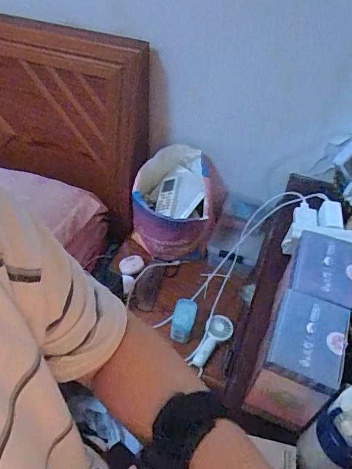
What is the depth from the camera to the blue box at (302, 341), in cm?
51.2
